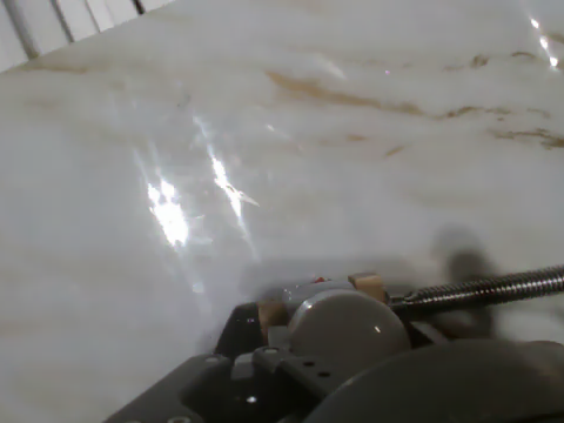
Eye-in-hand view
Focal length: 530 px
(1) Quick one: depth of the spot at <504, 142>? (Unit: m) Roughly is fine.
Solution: 0.33
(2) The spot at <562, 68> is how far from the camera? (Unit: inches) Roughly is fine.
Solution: 13
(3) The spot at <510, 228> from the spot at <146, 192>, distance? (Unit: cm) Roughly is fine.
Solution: 22
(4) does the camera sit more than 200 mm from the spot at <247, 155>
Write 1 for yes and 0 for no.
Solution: 1
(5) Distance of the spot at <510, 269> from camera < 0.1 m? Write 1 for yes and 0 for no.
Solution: 0
